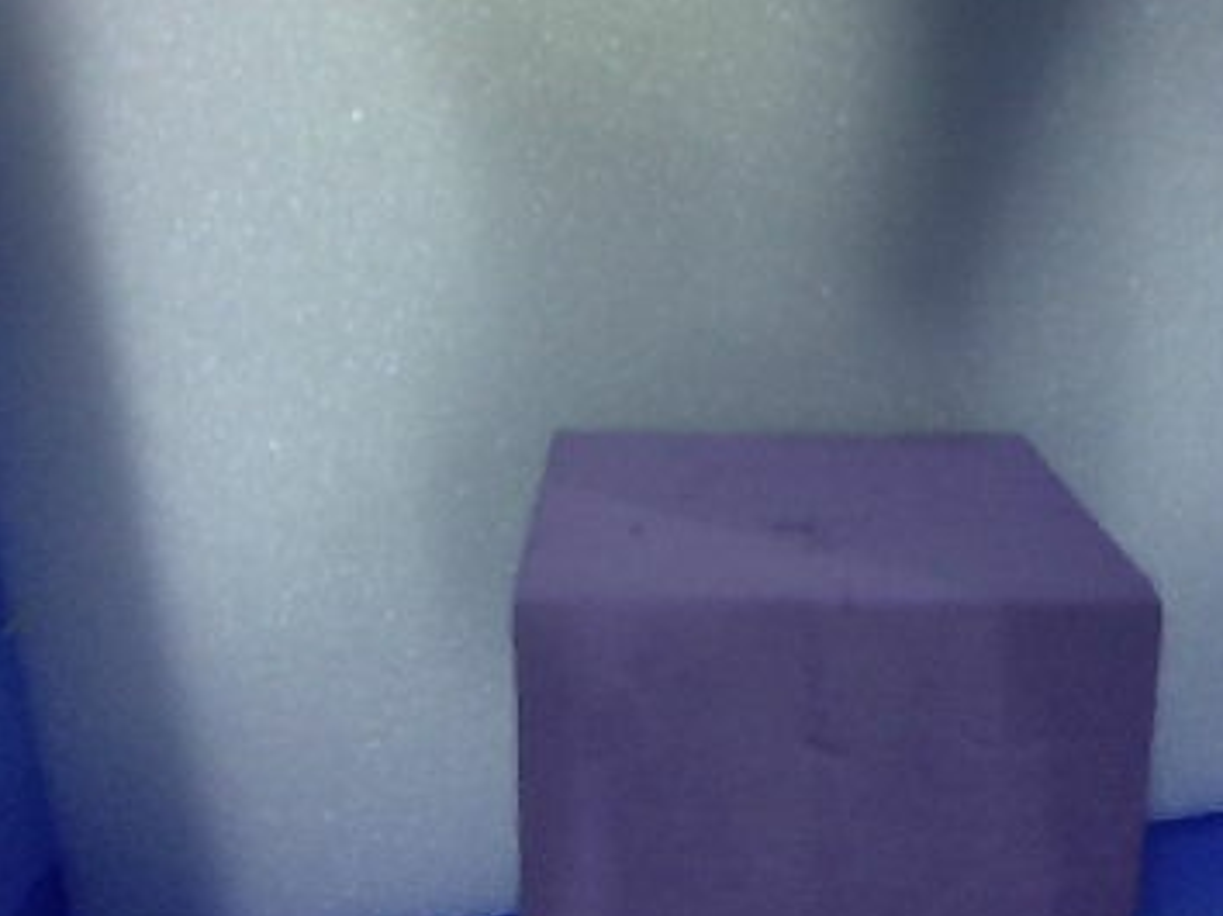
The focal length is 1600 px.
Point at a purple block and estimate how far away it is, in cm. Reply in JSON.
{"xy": [830, 845], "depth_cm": 14.8}
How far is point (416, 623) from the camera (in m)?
0.201
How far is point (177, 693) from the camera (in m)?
0.200
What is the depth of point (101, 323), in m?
0.188
